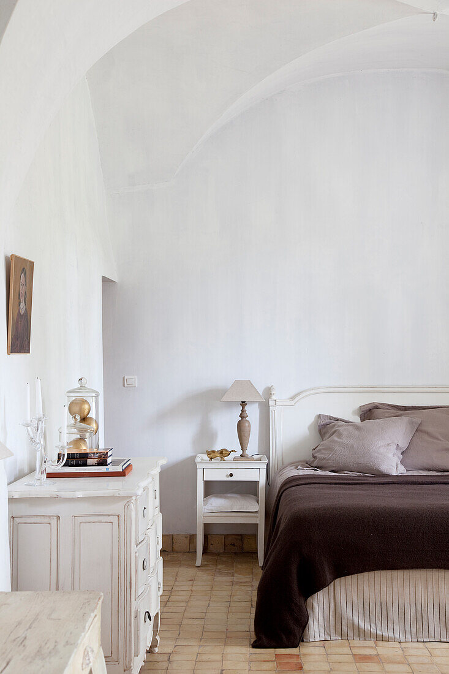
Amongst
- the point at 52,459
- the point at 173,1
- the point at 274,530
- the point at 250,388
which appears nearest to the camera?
the point at 173,1

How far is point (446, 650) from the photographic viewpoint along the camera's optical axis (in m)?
2.71

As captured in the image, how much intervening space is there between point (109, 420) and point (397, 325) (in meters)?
2.23

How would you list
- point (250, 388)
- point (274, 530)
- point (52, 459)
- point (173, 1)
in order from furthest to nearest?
point (250, 388) > point (274, 530) > point (52, 459) > point (173, 1)

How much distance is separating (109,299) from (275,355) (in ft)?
4.25

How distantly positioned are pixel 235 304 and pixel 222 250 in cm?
41

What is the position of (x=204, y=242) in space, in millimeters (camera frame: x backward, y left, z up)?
(-4391, 145, 697)

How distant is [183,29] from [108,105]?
0.75 meters

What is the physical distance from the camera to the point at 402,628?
2805mm

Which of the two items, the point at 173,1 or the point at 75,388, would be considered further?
the point at 75,388

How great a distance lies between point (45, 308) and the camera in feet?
9.00

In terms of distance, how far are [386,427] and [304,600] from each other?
1.45 m

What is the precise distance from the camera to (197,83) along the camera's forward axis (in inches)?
147

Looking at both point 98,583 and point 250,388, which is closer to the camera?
point 98,583

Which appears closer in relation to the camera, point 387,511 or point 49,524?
point 49,524

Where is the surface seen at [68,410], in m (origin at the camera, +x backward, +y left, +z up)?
(-2.70, 0.71, -0.33)

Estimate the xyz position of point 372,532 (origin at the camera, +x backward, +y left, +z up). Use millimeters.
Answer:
(-2807, -700, -925)

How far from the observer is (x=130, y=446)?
4.36 m

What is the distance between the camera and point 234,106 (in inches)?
161

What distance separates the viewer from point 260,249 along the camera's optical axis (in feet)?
14.4

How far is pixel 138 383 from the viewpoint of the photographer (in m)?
4.36

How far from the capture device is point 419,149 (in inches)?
173

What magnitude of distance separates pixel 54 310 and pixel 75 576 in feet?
4.11
